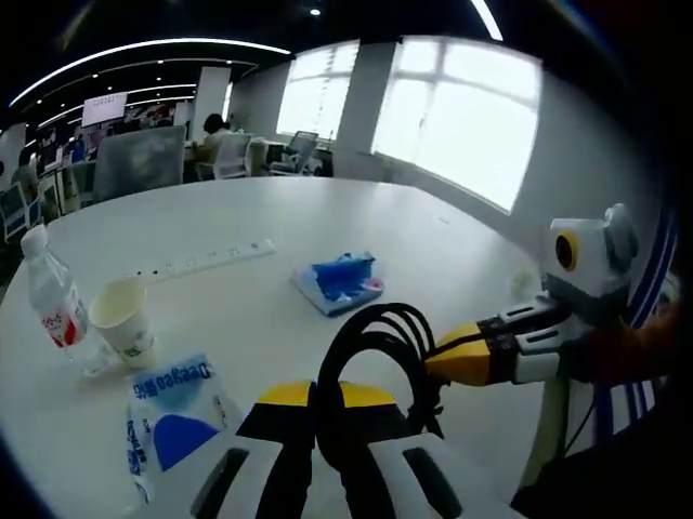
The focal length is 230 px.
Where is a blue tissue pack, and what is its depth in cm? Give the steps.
Position in the image: (340, 285)
Edge pixels: (331, 261), (347, 311)
Span in the image = sqrt((347 - 331)^2 + (311 - 261)^2) = 52 px
Actual span: about 8.1 cm
Depth = focal length * actual span / span in the image = 230 * 8.1 / 52 = 35.8 cm
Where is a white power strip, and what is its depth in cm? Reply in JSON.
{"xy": [191, 264], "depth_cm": 35.1}
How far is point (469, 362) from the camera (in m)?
0.119
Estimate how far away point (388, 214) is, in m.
0.710
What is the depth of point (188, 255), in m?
0.368
